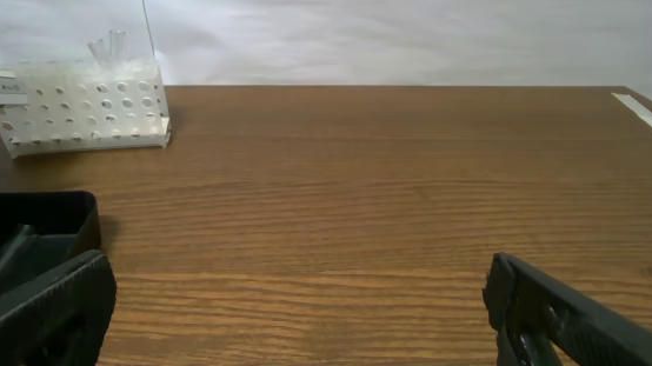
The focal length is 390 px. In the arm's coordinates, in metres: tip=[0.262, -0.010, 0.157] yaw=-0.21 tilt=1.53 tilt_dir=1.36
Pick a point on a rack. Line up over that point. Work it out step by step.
Rack: at (82, 107)
Spot straight below the gripper: below the picture
Offset right in the picture ≈ -0.249 m
Offset up in the picture ≈ 0.330 m
Picture right, in the arm's axes = (cos(yaw), sin(yaw)) = (cos(-0.21), sin(-0.21)) = (0.978, -0.208)
Picture up, in the arm's axes = (-sin(yaw), cos(yaw)) = (0.208, 0.978)
Move = offset right * picture right + offset up * picture up = -0.249 * (0.978, -0.208) + 0.330 * (0.208, 0.978) = (-0.175, 0.375) m
Goal = tip + move = (0.262, -0.010) + (-0.175, 0.375) = (0.087, 0.365) m
Distance to move = sqrt((-0.175)^2 + 0.375^2) = 0.414 m
Lined up to begin with (within 0.02 m)? 0.414 >= 0.02, so no
